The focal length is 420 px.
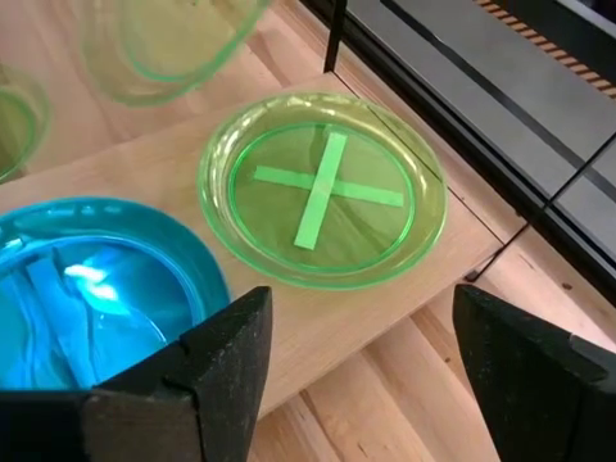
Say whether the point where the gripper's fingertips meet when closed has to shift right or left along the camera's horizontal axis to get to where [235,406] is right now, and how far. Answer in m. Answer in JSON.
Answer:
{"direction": "left", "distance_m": 0.029}

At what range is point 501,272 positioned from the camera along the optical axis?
12.21 inches

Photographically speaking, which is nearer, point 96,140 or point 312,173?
point 312,173

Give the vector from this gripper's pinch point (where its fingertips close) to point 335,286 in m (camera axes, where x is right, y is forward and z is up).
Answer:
(0.000, 0.128, -0.013)

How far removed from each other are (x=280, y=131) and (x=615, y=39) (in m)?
2.711

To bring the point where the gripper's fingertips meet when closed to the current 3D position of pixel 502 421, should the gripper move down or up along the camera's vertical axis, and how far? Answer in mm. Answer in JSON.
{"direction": "down", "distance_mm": 19}

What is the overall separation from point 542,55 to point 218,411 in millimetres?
2457

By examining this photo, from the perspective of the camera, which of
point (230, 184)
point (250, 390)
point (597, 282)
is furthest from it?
point (597, 282)

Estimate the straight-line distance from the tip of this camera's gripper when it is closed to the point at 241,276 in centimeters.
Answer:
14.1

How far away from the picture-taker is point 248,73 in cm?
40.4

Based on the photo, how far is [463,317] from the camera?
3.81 inches

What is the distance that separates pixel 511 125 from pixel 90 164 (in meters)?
1.794

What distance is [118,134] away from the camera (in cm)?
34.6

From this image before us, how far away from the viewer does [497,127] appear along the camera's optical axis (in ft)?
5.568

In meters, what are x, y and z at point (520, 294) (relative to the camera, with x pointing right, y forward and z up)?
(0.157, 0.301, -0.047)

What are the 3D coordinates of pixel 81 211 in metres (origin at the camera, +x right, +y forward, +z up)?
(-0.127, 0.239, 0.011)

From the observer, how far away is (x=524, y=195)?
1.102ft

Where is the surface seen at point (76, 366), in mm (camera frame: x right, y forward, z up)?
(-111, 205, -65)

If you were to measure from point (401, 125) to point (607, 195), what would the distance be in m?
1.647

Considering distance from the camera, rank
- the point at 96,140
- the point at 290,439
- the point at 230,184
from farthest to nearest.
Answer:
the point at 96,140 > the point at 230,184 > the point at 290,439

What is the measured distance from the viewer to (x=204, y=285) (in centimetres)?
22.5

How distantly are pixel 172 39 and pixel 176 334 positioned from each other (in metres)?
0.326

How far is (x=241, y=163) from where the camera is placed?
0.918 feet

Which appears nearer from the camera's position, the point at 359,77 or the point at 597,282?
the point at 597,282

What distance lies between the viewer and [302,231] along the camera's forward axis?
0.258 meters

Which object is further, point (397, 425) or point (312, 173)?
point (312, 173)

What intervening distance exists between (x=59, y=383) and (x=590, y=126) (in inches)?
83.74
